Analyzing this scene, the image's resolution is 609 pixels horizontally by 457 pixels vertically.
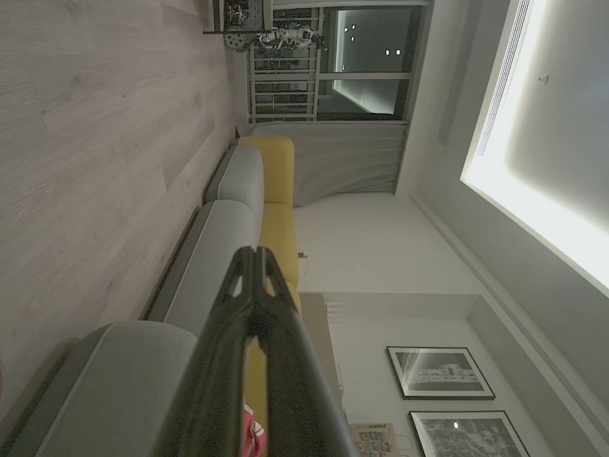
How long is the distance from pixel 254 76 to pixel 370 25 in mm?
1522

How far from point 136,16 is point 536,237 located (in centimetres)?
315.7

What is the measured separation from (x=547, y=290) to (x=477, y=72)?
237.3 centimetres

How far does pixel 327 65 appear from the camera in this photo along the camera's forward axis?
3.88 m

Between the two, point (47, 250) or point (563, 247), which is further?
point (563, 247)

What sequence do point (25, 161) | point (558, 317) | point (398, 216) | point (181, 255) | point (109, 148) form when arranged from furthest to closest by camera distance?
point (398, 216), point (558, 317), point (181, 255), point (109, 148), point (25, 161)

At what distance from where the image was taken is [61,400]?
1.667ft

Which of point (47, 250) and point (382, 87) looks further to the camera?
point (382, 87)

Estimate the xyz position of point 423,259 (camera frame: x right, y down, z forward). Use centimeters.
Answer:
(114.3, 29.5, 321.3)

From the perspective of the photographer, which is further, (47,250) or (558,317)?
(558,317)

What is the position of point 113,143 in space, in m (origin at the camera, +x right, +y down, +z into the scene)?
(-0.580, -0.260, 0.867)

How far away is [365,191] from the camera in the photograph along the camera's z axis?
14.341 feet

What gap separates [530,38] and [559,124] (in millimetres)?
918

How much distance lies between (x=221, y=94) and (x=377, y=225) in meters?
2.23

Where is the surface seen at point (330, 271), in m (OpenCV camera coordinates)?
(0.225, 0.387, 2.874)

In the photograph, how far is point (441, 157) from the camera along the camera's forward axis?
4.13 meters

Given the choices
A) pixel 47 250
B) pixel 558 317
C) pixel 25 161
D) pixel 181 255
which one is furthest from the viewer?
pixel 558 317

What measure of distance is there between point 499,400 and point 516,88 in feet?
9.16

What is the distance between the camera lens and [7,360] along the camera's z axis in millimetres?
496

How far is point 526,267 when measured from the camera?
2.85 m

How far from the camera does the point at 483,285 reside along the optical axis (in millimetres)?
2973

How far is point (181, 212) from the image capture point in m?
1.56

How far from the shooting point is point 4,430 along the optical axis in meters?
0.48
